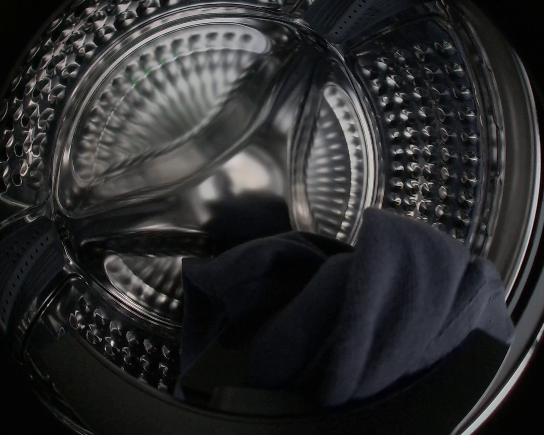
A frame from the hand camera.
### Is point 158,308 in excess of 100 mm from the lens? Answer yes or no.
yes

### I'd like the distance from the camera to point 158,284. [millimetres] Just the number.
162

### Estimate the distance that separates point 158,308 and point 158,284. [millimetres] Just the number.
51

